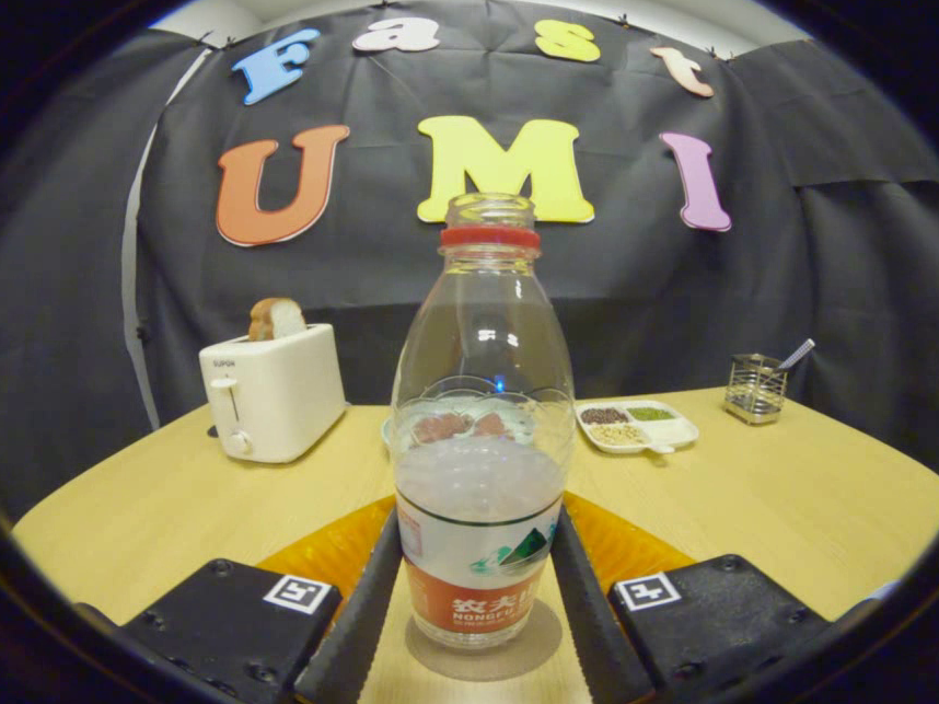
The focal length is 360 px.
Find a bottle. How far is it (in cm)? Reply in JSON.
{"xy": [485, 383], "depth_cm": 9.7}
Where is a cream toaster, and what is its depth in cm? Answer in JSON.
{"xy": [270, 378], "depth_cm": 35.0}
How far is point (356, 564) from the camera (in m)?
0.09
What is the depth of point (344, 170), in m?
0.57
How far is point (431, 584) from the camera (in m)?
0.11
